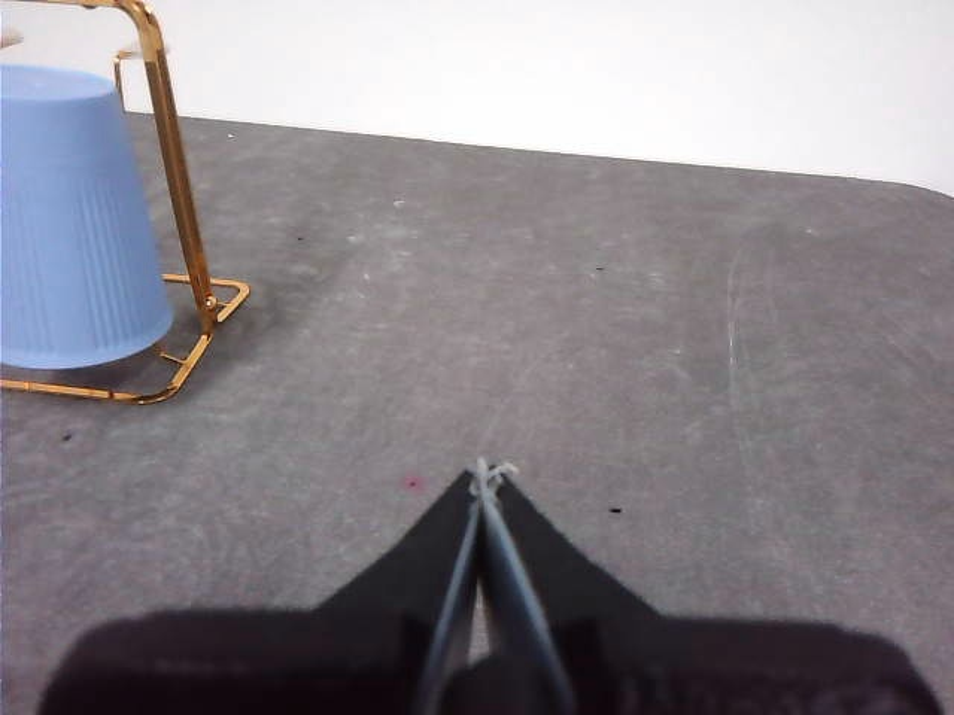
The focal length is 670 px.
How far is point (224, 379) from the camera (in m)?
0.350
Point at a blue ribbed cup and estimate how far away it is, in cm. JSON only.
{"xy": [84, 301], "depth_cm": 27.7}
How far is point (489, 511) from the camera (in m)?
0.108
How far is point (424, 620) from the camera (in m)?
0.071
